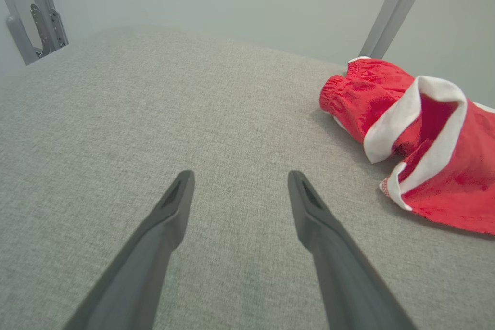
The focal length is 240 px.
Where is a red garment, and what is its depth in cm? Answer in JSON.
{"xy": [467, 147], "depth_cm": 15.5}
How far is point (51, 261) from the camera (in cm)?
12.6
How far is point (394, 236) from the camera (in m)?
0.162
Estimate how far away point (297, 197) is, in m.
0.096
